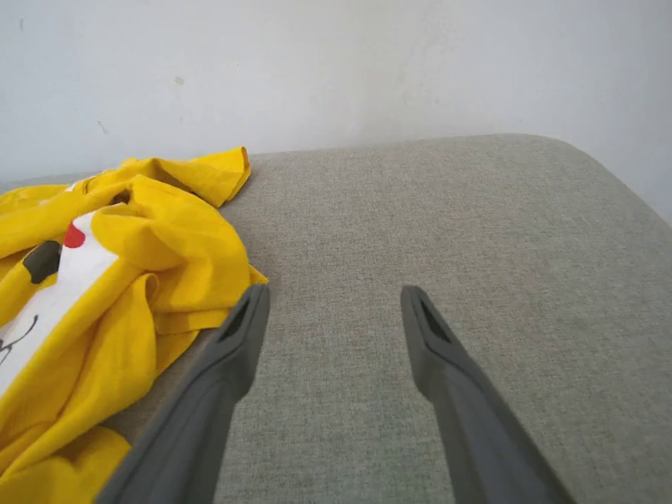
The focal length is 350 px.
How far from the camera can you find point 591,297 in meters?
0.20

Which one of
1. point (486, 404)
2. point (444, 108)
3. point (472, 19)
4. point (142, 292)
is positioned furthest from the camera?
point (444, 108)

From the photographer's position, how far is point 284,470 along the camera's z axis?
0.471ft

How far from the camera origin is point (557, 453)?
0.14 meters

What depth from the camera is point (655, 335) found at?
184 millimetres

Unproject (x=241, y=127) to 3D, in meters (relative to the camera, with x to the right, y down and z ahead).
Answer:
(-0.125, -0.164, 0.454)

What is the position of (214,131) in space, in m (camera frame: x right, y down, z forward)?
(-0.162, -0.161, 0.458)

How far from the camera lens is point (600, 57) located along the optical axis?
1.314 feet

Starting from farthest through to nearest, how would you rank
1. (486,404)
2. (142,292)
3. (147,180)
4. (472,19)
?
(472,19) > (147,180) > (142,292) > (486,404)

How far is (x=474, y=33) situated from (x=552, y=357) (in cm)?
36.5

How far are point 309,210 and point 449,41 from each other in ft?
0.92

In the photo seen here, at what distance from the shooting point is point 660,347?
7.04 inches

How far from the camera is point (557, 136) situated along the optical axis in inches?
18.60

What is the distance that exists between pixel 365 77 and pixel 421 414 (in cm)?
38.2

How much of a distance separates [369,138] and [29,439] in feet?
1.45

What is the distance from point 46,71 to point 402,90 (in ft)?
1.41

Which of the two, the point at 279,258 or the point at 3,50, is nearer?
the point at 279,258

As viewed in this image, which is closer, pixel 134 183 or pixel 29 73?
pixel 134 183

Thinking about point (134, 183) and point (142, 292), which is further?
point (134, 183)

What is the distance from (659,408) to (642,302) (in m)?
0.07

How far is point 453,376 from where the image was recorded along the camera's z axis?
0.08 meters

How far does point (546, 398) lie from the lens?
0.526 ft

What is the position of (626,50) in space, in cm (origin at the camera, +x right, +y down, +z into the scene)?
(34.3, -23.9, 39.4)
